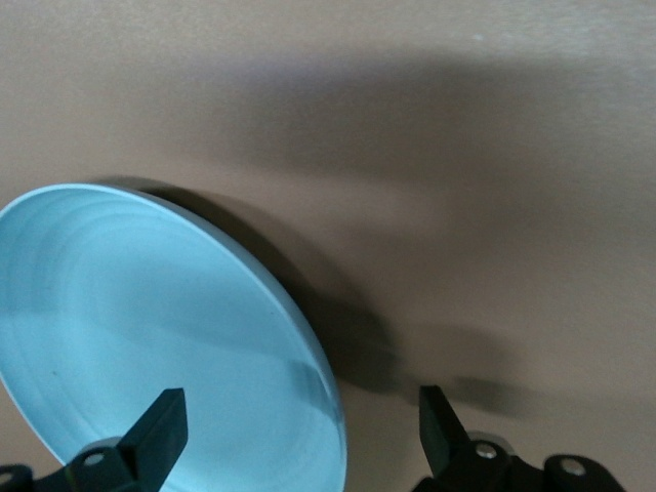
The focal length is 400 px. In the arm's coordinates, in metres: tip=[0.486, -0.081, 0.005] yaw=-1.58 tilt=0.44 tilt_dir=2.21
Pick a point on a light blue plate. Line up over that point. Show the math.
Light blue plate: pixel (130, 301)
Spot straight below the gripper: (311, 379)
Error right in the picture ≈ -0.096 m
Error up in the picture ≈ 0.019 m
Picture right, in the arm's axes = (cos(yaw), sin(yaw)) = (cos(-1.58), sin(-1.58)) = (-0.009, -1.000)
Picture up, in the arm's axes = (-sin(yaw), cos(yaw)) = (1.000, -0.009)
Move = error right · picture right + error up · picture up = -0.096 · (-0.009, -1.000) + 0.019 · (1.000, -0.009) = (0.020, 0.096) m
Goal = tip + move = (0.486, -0.081) + (0.020, 0.096) = (0.506, 0.015) m
Distance to move = √(0.020² + 0.096²) = 0.098 m
Lined up to begin with (within 0.02 m)? 0.098 ≥ 0.02, so no
